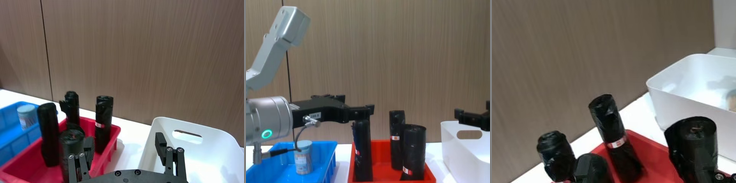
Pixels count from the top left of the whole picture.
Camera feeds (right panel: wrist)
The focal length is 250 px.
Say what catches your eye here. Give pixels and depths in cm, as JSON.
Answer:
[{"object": "white box", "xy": [703, 85], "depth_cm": 63.8}]

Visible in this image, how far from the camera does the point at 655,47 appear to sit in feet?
2.378

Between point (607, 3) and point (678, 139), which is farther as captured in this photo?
point (607, 3)

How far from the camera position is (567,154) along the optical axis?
1.166 feet

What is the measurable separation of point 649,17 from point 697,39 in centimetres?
25.7

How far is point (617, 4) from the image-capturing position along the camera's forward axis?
1.981 ft

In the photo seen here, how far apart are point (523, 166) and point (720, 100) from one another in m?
0.476

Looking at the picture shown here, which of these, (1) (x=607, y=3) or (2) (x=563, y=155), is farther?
(1) (x=607, y=3)

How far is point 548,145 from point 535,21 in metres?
0.262

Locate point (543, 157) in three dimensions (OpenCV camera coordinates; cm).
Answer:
(-9.3, 8.7, 34.6)

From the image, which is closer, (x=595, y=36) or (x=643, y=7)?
(x=595, y=36)

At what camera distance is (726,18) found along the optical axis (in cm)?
84.1

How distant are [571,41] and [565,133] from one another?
8.34 inches

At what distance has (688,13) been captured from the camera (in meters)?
0.783

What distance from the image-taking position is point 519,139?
529 mm

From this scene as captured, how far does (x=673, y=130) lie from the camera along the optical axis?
0.295 meters

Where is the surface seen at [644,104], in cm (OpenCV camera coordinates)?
(8.5, 3.4, 68.8)

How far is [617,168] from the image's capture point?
17.09 inches
